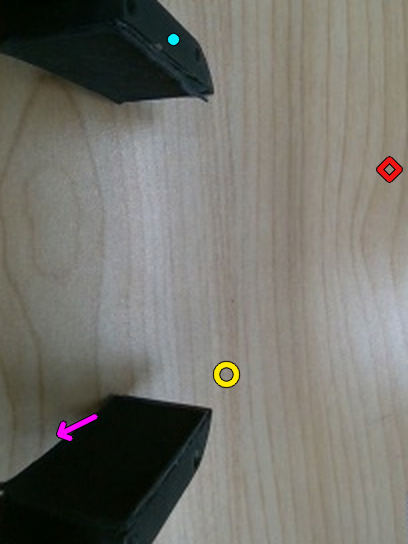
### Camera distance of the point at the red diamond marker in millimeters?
142 mm

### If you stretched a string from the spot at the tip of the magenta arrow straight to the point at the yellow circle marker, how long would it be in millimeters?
44 mm

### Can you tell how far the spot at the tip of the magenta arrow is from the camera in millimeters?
103 mm

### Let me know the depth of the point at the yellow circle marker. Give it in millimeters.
122 mm

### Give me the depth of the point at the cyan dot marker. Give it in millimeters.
70 mm

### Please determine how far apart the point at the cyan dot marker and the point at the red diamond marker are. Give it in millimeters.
99 mm

